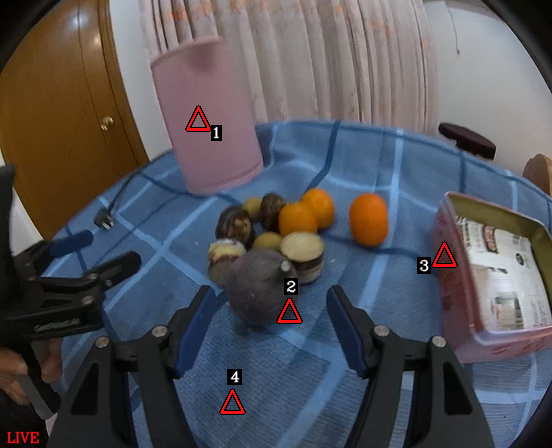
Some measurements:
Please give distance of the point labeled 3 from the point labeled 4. Close to 199 mm.
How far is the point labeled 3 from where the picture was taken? 136 mm, roughly.
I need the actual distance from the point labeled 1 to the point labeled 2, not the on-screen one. Just about 251 mm.
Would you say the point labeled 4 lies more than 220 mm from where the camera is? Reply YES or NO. NO
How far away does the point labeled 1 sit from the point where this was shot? 233 mm or so.
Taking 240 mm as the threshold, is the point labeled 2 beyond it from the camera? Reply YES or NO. NO
